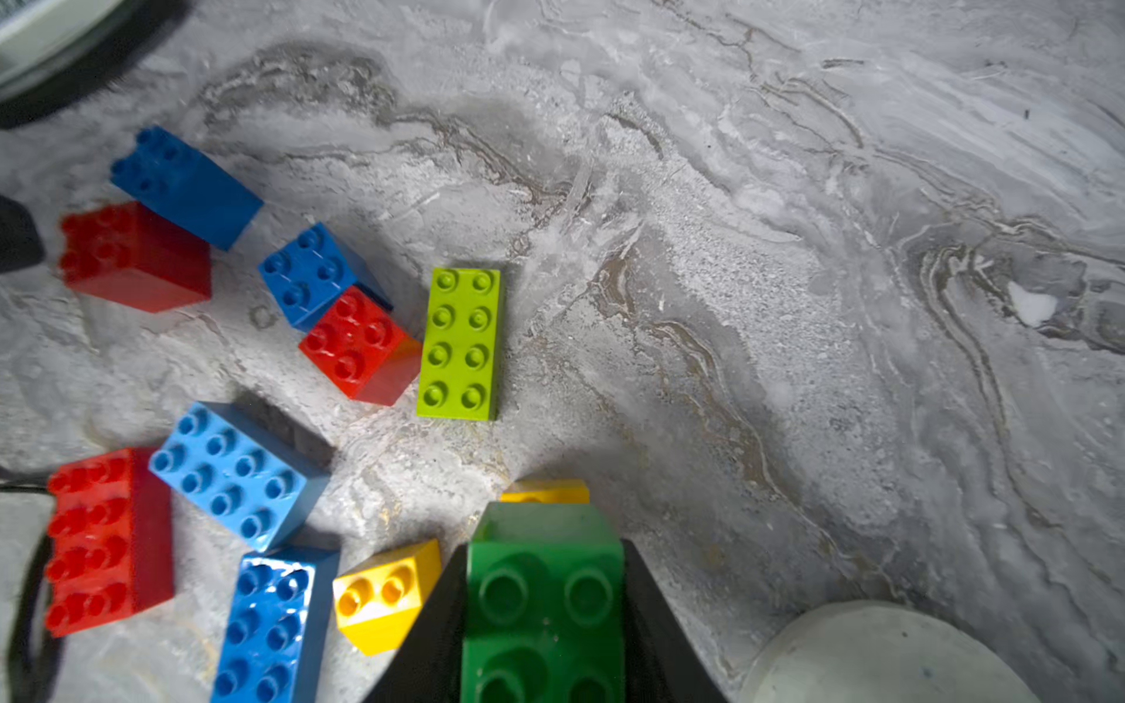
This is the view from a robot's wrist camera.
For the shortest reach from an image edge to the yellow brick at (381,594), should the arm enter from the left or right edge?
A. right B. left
B.
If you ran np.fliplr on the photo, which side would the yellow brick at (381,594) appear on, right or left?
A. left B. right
B.
